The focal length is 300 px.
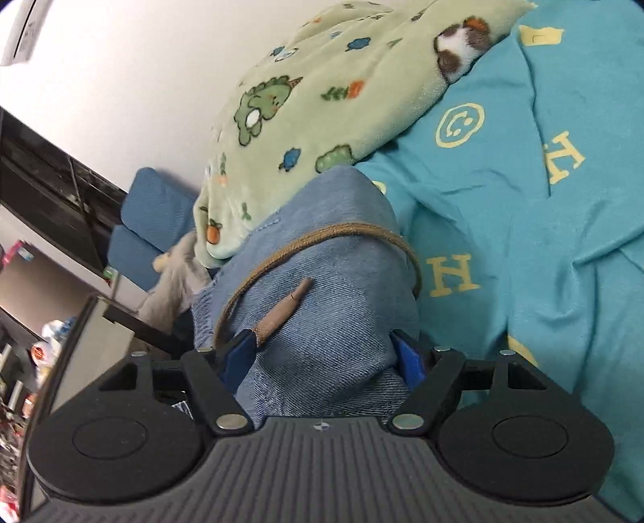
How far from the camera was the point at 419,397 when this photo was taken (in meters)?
0.066

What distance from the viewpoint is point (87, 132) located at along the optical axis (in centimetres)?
98.9

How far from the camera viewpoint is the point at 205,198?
0.805 m

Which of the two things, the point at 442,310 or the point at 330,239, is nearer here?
the point at 330,239

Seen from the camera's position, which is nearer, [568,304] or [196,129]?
[568,304]

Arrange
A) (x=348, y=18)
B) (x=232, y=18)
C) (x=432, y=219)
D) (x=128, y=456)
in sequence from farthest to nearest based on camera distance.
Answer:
(x=232, y=18) → (x=348, y=18) → (x=432, y=219) → (x=128, y=456)

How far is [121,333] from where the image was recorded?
737 mm

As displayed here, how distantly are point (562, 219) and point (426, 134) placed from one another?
24.0cm

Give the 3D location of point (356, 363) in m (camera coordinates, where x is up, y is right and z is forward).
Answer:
(-0.040, 0.013, 0.116)

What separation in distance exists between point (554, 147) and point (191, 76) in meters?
1.187

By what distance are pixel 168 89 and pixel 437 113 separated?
1088 millimetres

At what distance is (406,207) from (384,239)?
161 millimetres

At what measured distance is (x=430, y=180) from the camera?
0.296 meters

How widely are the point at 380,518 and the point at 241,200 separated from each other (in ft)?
2.051

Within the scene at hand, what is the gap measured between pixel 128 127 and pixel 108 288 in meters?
1.232

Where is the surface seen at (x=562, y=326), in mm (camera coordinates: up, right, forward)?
(-32, 121, 114)

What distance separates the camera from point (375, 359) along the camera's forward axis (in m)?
0.115

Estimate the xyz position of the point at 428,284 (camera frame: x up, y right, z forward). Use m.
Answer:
(-0.017, 0.084, 0.233)

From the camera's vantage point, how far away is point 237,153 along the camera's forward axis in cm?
60.7

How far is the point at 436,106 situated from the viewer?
13.35 inches

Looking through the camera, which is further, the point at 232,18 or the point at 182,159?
the point at 182,159

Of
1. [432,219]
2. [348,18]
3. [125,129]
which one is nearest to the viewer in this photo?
[432,219]

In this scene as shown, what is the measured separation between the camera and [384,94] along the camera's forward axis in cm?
37.1
